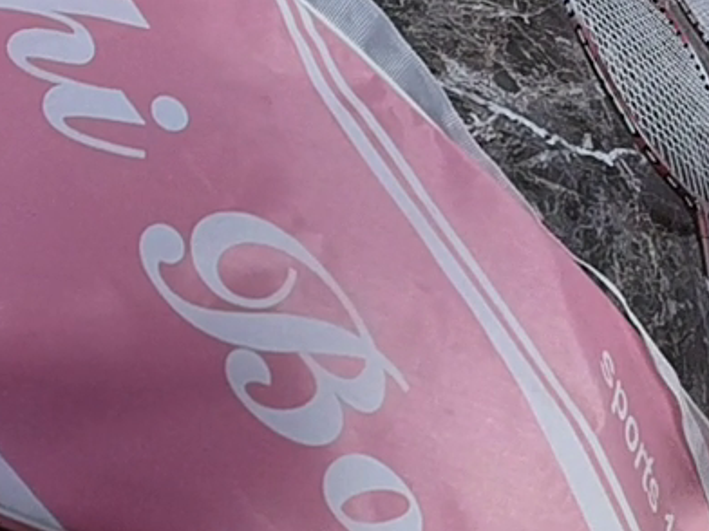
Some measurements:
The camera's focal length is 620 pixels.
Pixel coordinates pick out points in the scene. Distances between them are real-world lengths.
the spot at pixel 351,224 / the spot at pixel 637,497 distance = 15.5 cm
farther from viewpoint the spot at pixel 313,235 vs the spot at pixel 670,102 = the spot at pixel 670,102
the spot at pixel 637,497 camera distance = 21.5 cm
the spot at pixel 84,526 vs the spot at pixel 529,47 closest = the spot at pixel 84,526
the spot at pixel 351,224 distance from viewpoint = 18.2 cm
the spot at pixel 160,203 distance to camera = 15.5 cm
